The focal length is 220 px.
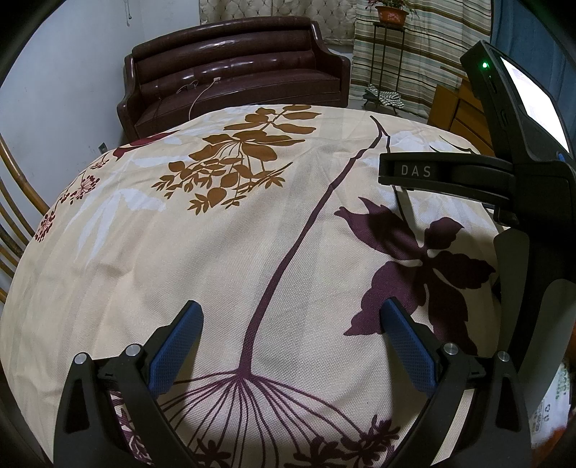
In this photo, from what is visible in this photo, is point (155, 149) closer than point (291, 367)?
No

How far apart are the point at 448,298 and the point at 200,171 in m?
0.219

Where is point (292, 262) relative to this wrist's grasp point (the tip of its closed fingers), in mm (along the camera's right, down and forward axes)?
(1, -23, -4)

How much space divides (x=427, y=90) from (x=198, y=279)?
2541 mm

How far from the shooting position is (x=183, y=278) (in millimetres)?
120

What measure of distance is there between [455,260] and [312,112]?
300mm

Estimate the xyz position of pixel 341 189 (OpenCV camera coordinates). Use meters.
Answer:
(0.038, -0.040, 0.163)

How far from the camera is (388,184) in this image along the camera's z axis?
120 mm

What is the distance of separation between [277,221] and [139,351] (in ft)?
0.363

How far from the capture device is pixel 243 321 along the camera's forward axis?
10.6cm

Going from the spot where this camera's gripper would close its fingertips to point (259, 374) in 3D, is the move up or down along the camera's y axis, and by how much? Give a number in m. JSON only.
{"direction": "down", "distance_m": 0.027}

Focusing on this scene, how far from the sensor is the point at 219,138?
0.230 m

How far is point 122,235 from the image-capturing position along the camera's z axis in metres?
0.141

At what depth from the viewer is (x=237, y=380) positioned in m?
0.087

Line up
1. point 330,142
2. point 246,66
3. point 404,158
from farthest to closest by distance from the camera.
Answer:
1. point 246,66
2. point 330,142
3. point 404,158

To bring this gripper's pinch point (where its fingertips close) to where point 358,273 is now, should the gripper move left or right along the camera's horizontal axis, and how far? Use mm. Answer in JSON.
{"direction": "right", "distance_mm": 38}

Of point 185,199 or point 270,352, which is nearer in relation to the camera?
point 270,352

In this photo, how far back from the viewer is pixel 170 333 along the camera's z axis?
0.252 feet

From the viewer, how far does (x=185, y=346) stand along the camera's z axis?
0.275 feet

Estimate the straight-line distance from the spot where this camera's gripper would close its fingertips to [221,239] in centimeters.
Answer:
5.8

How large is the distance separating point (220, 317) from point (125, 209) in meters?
0.144

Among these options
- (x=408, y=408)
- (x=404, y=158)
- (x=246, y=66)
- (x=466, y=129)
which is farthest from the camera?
(x=246, y=66)

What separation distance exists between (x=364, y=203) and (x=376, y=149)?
0.102 m

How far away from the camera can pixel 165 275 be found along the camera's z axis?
12.1 centimetres

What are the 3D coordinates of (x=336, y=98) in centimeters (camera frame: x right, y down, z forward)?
(38.8, -125.2, 159.9)

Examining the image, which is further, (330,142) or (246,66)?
(246,66)

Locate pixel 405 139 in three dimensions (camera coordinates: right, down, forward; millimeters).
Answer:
(160, -144, 255)
